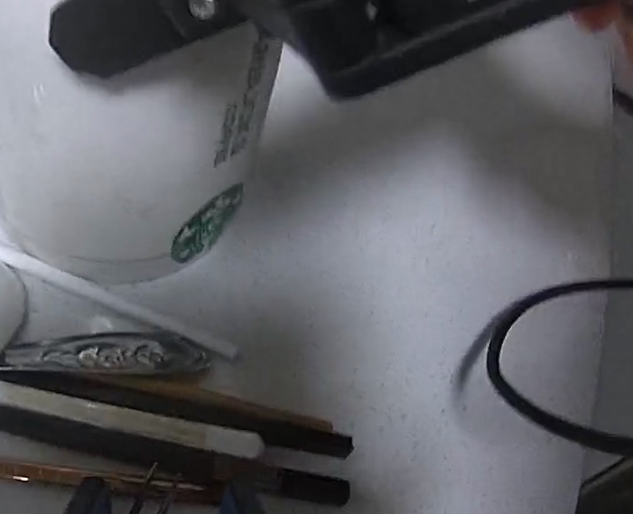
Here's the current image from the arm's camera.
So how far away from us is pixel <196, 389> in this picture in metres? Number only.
0.183
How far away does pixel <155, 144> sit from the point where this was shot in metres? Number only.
0.157
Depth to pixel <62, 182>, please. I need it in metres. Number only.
0.163
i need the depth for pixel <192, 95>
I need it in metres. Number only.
0.150
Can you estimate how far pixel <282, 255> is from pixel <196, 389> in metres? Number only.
0.060
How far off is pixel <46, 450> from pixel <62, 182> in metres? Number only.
0.071
